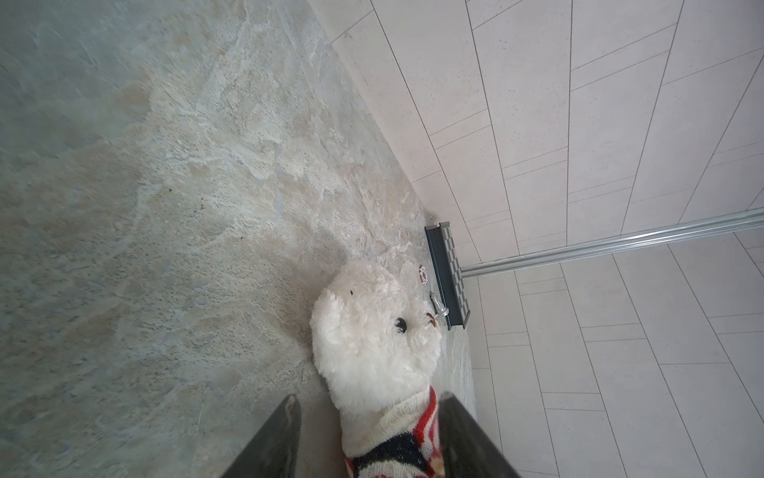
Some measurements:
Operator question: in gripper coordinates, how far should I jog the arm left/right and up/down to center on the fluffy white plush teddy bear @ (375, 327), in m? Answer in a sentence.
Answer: The gripper should go 0.007m to the right and 0.054m down.
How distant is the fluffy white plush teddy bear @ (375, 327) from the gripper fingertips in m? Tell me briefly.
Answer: 0.116m in a straight line.
